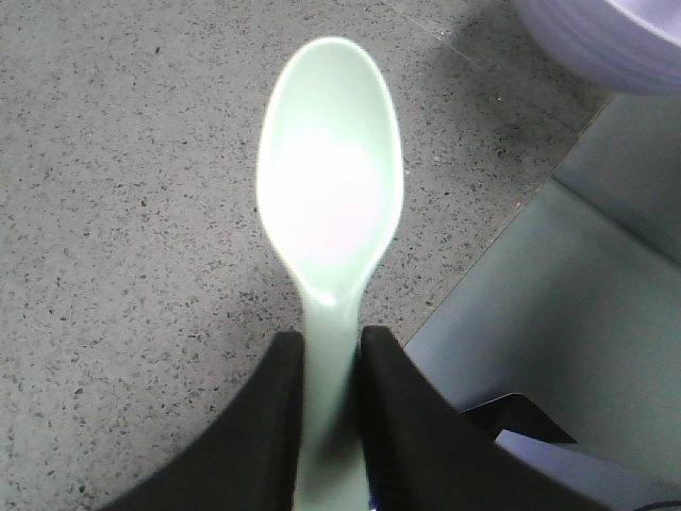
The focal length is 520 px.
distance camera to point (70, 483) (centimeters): 23
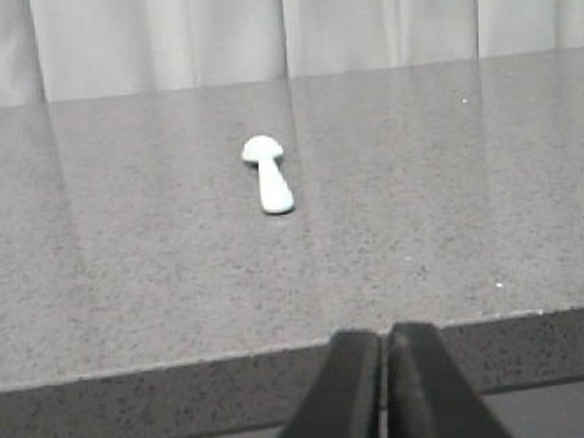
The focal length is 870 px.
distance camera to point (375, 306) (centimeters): 45
